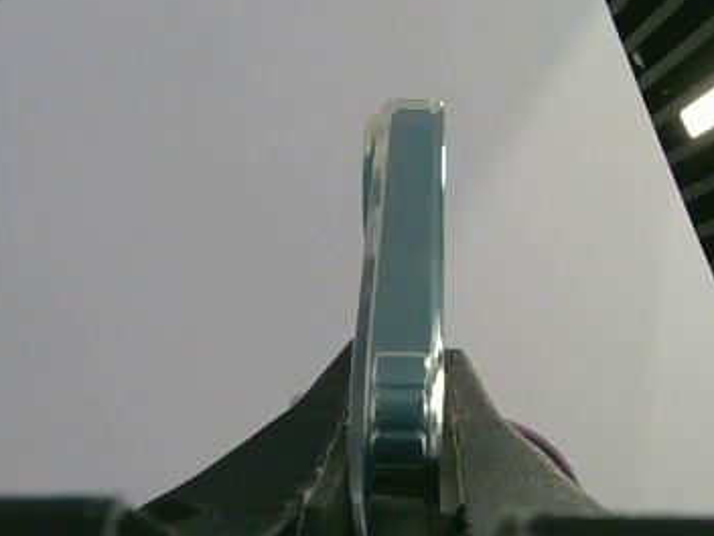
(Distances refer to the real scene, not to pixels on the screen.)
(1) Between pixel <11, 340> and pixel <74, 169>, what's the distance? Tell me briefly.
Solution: Straight line: 185 millimetres.
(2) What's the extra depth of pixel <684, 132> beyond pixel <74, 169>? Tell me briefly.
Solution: by 2029 millimetres
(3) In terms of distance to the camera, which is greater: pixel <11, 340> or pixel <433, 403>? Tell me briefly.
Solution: The more distant is pixel <11, 340>.
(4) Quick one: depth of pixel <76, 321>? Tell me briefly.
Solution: Somewhere near 838 millimetres.
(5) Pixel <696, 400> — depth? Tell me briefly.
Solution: Maybe 956 millimetres.
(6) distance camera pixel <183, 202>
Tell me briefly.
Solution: 875 millimetres from the camera.
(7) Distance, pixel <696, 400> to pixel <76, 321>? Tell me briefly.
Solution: About 724 millimetres, straight-line.
